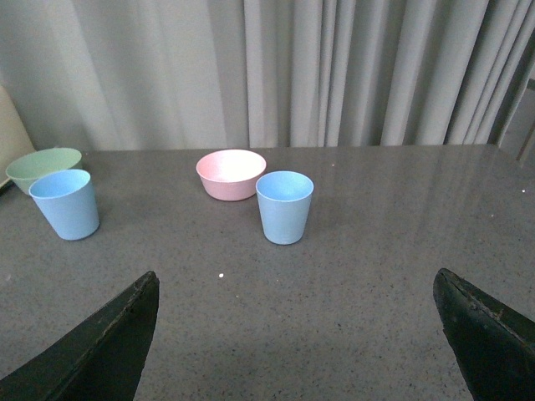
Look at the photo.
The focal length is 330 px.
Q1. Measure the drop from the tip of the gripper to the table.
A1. 0.228 m

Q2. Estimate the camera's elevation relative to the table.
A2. 0.302 m

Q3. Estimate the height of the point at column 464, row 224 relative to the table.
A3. 0.000 m

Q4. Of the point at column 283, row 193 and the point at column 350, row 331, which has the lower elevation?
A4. the point at column 350, row 331

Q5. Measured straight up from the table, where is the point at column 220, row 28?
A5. 0.244 m

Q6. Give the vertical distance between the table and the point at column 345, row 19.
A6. 0.258 m

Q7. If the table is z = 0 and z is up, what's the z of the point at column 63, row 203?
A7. 0.069 m

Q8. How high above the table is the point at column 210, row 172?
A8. 0.019 m

